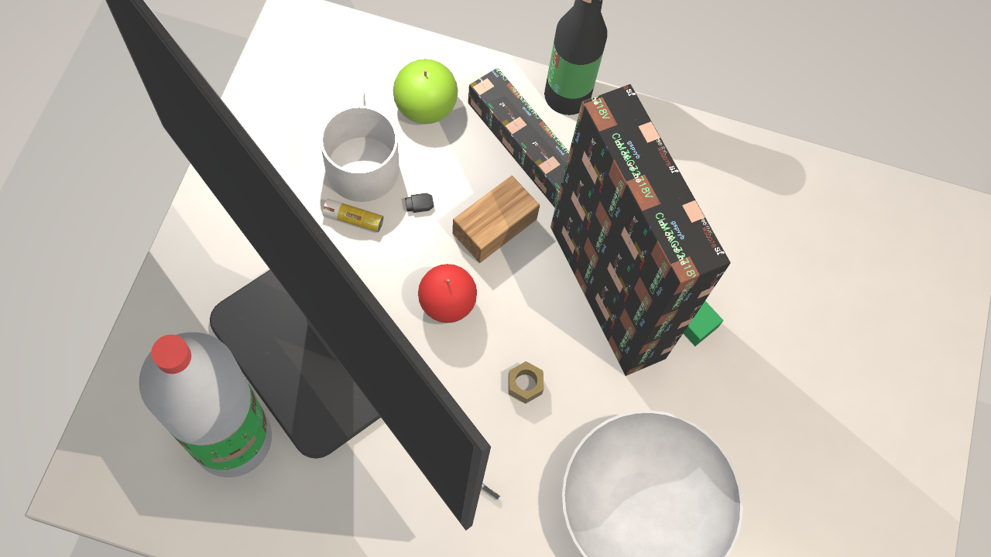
Query: Relative to the camera, is the surface at x=165, y=353 nearer than the box at x=520, y=131? (Y/N)
Result: Y.
Query: Relative to the camera, is the nut at x=530, y=372 nearer than the bottle at x=206, y=403? (Y/N)
Result: N.
Query: Relative to the camera, is the battery at x=352, y=215 nearer than the surface at x=469, y=32? (Y/N)
Result: Y.
Query: Relative to the camera, is the surface at x=277, y=39 nearer than the surface at x=742, y=112? (Y/N)
Result: Y.
